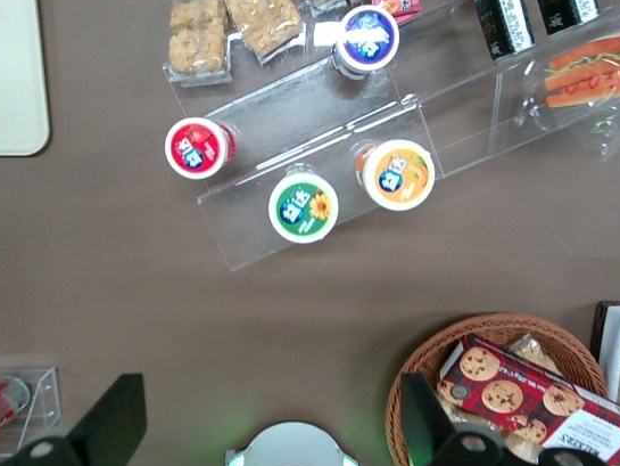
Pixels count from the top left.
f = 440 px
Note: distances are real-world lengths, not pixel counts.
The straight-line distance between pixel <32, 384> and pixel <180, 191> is 35.2cm.
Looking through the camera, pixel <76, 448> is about 10.5cm away.
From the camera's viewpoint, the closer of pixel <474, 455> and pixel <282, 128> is pixel <474, 455>.
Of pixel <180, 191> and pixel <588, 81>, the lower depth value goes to pixel <588, 81>.
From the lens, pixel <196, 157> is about 39.7cm away.
